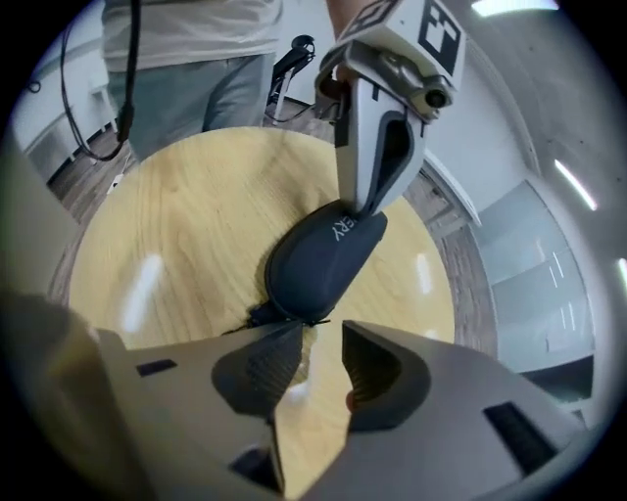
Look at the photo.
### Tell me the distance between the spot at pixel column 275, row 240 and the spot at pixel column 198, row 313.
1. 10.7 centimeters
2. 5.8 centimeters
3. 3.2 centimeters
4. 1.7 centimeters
1

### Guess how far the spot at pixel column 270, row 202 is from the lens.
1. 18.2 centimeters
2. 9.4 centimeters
1

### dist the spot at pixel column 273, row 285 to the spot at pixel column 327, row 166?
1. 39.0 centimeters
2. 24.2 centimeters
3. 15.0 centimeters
2

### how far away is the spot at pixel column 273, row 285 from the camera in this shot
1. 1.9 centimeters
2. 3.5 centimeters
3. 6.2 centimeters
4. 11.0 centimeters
4

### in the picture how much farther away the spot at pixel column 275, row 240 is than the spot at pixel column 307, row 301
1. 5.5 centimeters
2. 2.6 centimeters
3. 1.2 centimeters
1

